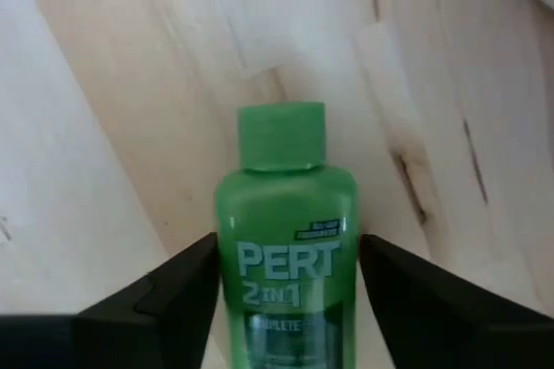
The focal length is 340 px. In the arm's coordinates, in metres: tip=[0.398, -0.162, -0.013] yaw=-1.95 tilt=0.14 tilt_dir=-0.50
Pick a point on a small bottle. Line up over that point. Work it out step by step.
Small bottle: at (284, 251)
Spot straight below the gripper: (292, 248)
Gap right in the image ~ -0.005 m
Gap up in the image ~ 0.010 m
Image right, in the arm's axes = (cos(yaw), sin(yaw)) = (cos(-1.95), sin(-1.95)) = (-0.370, -0.929)
Image up, in the arm's axes = (-sin(yaw), cos(yaw)) = (0.929, -0.370)
Move = gap right * image right + gap up * image up = -0.005 * (-0.370, -0.929) + 0.010 * (0.929, -0.370) = (0.011, 0.001) m
Target = tip + move = (0.398, -0.162) + (0.011, 0.001) = (0.409, -0.161) m
Length of the move = sqrt(0.011**2 + 0.001**2) = 0.011 m
Already lined up (within 0.02 m)? 0.011 < 0.02, so yes
